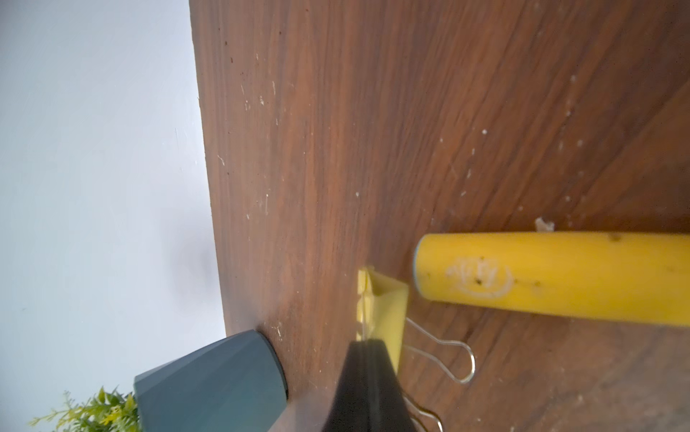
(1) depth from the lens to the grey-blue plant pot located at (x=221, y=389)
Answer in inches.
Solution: approx. 9.7 in
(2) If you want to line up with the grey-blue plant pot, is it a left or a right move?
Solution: left
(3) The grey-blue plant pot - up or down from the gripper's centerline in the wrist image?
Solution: down
